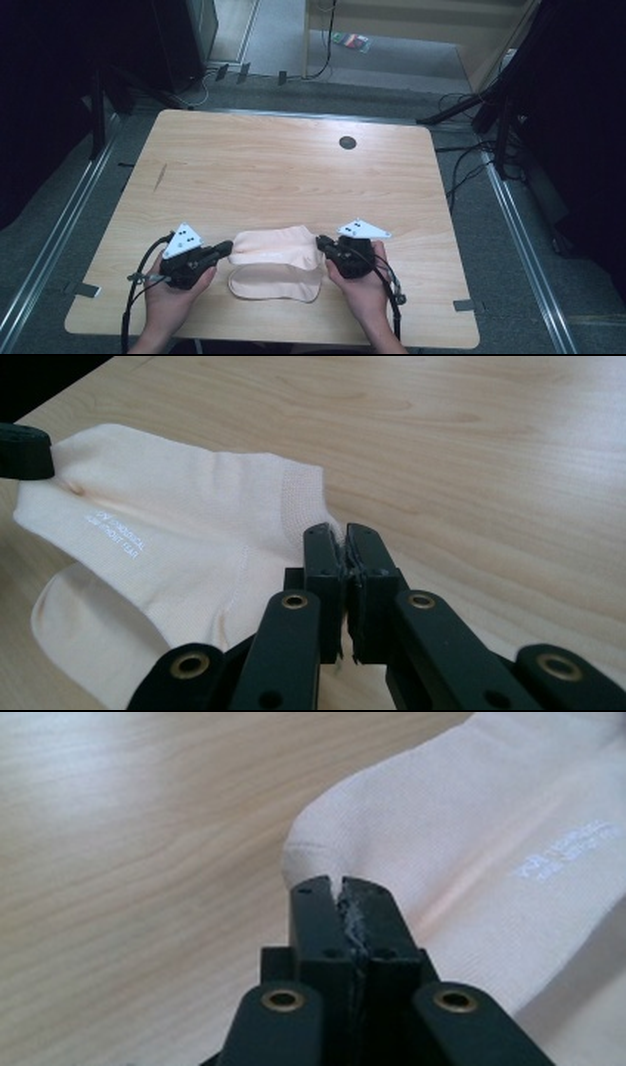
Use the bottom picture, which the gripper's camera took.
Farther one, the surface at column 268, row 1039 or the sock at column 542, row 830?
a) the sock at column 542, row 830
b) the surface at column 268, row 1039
a)

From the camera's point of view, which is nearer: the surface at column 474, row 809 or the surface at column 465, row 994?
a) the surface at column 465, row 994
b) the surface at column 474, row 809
a)

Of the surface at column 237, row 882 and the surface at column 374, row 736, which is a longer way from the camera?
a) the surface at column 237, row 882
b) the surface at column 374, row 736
b)

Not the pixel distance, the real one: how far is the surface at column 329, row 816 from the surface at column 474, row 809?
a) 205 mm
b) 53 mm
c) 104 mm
b)

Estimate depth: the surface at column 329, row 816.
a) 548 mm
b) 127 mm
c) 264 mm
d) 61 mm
b)

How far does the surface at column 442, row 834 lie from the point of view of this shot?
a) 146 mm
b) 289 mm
a)

